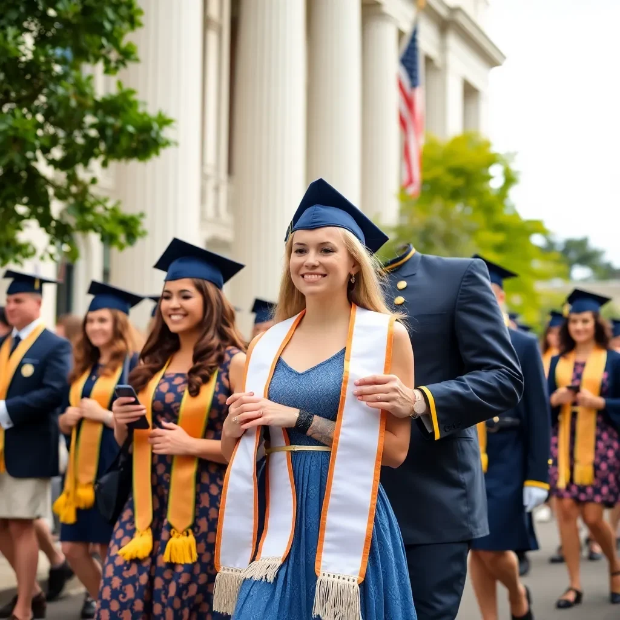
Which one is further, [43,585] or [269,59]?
[269,59]

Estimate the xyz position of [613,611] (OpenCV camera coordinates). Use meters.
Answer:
(2.36, 2.34, 8.14)

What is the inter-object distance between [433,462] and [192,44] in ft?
51.2

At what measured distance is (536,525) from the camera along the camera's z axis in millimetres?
13828

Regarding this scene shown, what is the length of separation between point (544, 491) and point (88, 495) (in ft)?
9.40

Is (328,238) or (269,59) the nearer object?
(328,238)

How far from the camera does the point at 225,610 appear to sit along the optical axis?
3.46m

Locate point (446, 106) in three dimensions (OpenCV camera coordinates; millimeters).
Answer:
(5055, -7543, 38750)

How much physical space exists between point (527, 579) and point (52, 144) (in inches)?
226

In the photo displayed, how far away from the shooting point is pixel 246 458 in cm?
348

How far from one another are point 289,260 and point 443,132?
3580 centimetres

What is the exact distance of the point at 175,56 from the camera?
18156 millimetres

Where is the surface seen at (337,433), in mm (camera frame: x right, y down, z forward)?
(89, 397, 3371)

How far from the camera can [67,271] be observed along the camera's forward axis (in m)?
22.6

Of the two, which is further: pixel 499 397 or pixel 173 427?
pixel 173 427

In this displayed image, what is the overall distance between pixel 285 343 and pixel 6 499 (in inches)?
167

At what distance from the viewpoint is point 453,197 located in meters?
31.3

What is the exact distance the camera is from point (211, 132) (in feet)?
93.9

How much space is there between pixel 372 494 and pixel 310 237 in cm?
87

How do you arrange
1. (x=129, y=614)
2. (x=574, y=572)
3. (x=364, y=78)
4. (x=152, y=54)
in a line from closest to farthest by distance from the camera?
1. (x=129, y=614)
2. (x=574, y=572)
3. (x=152, y=54)
4. (x=364, y=78)

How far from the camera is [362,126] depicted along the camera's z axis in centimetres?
3152

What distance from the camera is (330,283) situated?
3.50 m

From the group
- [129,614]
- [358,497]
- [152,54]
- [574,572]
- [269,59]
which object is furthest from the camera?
[269,59]
